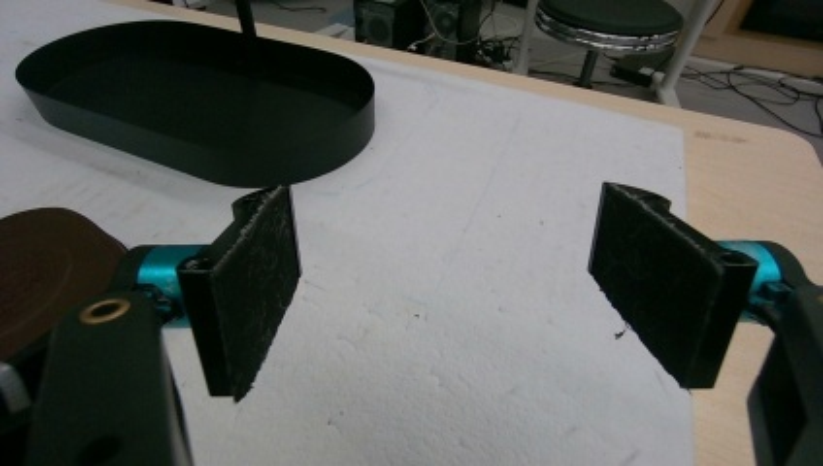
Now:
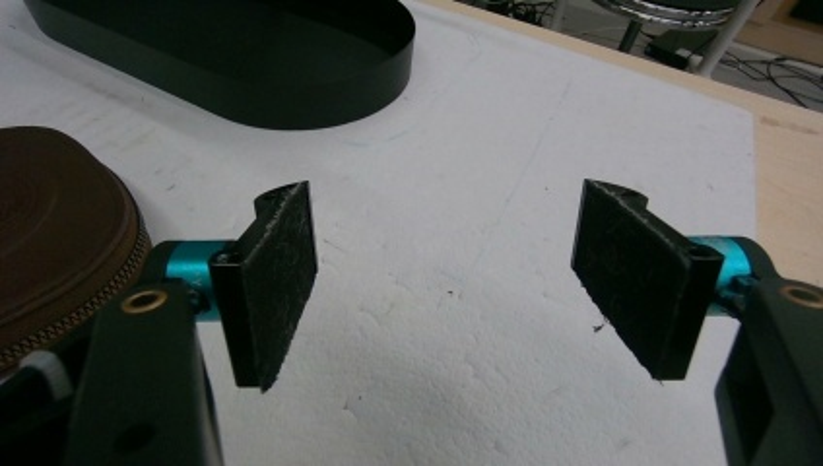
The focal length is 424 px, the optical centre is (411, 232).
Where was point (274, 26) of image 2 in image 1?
[251, 94]
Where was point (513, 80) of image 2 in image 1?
[467, 122]
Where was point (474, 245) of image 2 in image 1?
[436, 272]
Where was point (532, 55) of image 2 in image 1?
[484, 97]
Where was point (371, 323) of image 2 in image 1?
[349, 348]
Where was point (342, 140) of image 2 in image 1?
[317, 191]
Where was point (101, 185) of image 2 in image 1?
[108, 252]
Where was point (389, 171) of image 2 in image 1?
[359, 215]
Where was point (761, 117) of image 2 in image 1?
[695, 132]
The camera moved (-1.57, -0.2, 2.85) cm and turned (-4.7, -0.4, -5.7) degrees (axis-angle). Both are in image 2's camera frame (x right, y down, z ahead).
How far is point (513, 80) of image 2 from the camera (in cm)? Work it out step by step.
Same point in image 1: (467, 122)
Lens distortion: small
With the camera's turn undone = (467, 122) rotated by (4.7, 0.4, 5.7) degrees = (484, 90)
Disparity in x = 484 - 513 = -29 px
Pixels from centre = 484 - 411 = 73 px
Depth = (focal length · move right - pixels from centre · move ahead) / disparity = (424 · (-1.57) - 73 · 2.85) / (-29) = (-665.68 - 208.05) / (-29) = -873.73 / (-29) = 30.1 cm
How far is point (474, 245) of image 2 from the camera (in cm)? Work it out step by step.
Same point in image 1: (436, 272)
Lens distortion: small
With the camera's turn undone = (436, 272) rotated by (4.7, 0.4, 5.7) degrees = (436, 240)
Disparity in x = 436 - 474 = -38 px
Pixels from centre = 436 - 411 = 25 px
Depth = (focal length · move right - pixels from centre · move ahead) / disparity = (424 · (-1.57) - 25 · 2.85) / (-38) = (-665.68 - 71.25) / (-38) = -736.93 / (-38) = 19.4 cm
